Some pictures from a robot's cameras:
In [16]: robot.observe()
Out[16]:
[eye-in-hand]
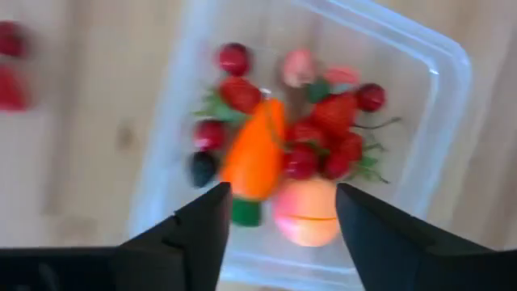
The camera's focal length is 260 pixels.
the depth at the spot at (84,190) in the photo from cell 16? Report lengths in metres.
~0.19 m.

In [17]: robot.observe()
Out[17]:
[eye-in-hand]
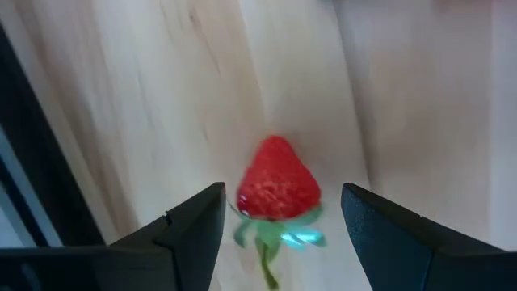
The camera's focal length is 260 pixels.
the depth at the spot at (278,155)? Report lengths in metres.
~0.10 m.

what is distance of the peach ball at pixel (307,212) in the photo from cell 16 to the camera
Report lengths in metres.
~0.17 m.

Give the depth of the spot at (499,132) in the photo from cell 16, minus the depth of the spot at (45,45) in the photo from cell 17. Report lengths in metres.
0.14 m.

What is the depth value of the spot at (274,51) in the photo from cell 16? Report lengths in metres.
~0.20 m.

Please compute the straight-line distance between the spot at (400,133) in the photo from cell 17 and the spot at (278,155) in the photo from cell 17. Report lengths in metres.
~0.05 m.

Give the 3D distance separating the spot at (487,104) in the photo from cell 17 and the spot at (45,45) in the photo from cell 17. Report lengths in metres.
~0.18 m.

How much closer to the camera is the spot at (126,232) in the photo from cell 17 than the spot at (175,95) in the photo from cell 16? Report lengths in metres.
0.06 m.

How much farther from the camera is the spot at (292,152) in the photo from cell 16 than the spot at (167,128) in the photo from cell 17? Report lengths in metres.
0.05 m.

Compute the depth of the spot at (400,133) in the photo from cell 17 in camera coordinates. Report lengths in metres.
~0.11 m.

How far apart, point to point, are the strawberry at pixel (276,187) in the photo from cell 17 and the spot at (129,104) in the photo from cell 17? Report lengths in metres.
~0.07 m.

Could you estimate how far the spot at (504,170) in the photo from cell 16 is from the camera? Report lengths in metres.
~0.26 m.

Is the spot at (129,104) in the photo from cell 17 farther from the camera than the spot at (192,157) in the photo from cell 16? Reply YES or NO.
NO.

